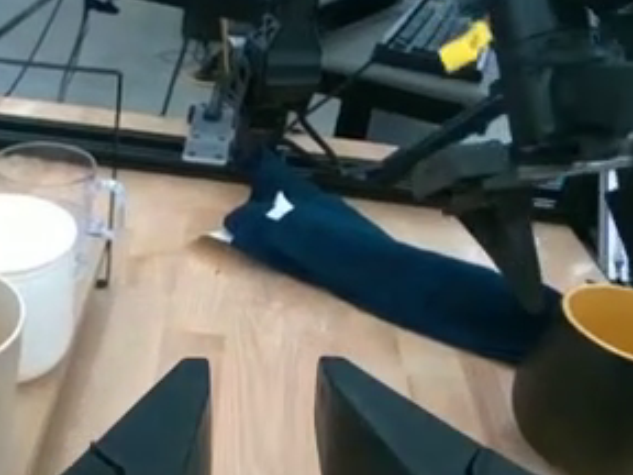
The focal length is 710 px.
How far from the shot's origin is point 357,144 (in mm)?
960

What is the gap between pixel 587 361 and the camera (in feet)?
1.48

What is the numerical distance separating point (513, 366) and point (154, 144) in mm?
476

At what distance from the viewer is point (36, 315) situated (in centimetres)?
37.8

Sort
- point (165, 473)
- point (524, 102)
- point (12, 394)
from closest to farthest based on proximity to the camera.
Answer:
point (165, 473)
point (12, 394)
point (524, 102)

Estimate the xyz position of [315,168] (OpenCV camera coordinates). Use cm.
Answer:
(-0.5, -7.9, 83.7)

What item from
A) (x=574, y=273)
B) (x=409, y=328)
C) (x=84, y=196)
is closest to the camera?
(x=84, y=196)

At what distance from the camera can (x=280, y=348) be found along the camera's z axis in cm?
56.4

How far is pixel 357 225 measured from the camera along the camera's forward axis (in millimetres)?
675

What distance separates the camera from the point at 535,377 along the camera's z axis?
1.596 feet

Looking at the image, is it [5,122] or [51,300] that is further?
[5,122]

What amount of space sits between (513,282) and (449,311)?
19.0 cm

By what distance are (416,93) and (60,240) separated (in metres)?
0.74

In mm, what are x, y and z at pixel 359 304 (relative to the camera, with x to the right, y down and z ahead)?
(35, 60, 639)

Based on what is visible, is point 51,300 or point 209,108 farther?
point 209,108

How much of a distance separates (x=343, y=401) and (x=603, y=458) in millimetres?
436

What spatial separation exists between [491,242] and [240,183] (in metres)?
0.43

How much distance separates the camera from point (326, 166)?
84.2 centimetres

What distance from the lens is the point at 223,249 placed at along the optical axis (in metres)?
0.68

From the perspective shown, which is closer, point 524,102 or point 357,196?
point 524,102

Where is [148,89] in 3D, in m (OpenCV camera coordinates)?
(-0.770, -0.676, 3.198)

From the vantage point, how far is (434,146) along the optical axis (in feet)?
2.76

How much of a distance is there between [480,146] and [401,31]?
0.79 metres
